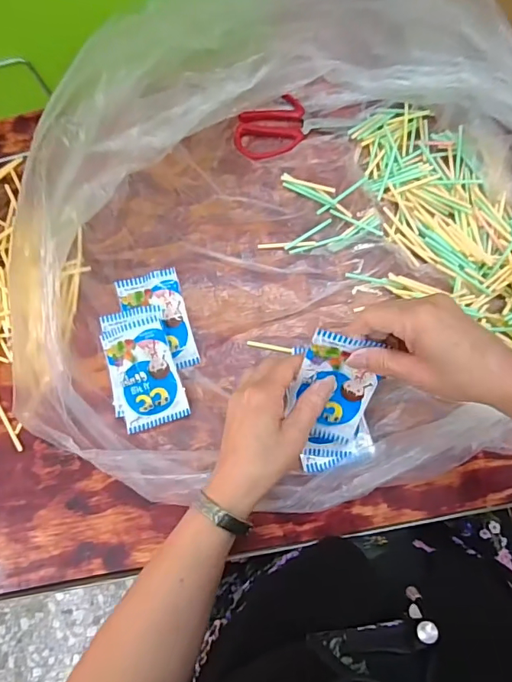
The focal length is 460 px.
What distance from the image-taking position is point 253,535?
0.45 meters

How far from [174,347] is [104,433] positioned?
109mm

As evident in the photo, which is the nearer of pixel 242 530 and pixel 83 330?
pixel 242 530

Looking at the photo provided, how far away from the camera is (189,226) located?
512 millimetres

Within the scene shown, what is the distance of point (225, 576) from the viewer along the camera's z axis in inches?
18.59

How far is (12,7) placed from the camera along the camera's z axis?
33.48 inches

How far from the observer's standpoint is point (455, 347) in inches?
12.17

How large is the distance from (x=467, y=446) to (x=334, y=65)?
39.2 centimetres

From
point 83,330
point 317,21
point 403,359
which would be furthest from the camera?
point 83,330

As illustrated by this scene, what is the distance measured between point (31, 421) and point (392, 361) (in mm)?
296

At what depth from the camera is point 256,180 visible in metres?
0.52

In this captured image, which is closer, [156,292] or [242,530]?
[242,530]

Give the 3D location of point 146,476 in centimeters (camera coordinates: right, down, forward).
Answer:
(-10.0, 12.6, 42.2)

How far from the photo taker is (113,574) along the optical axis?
447mm

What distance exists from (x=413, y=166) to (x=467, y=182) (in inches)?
2.40

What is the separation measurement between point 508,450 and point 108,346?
0.40 meters

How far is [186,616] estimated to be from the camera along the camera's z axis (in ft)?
1.05

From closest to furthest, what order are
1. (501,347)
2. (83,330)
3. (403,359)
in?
(501,347)
(403,359)
(83,330)

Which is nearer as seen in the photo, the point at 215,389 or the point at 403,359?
the point at 403,359

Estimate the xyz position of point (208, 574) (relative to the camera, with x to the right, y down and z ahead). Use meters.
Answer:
(-0.035, 0.172, 0.331)

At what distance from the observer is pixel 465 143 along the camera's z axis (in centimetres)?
50.2

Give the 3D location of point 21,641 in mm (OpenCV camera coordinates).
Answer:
(-518, 670, 1014)

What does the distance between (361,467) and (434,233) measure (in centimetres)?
25.7
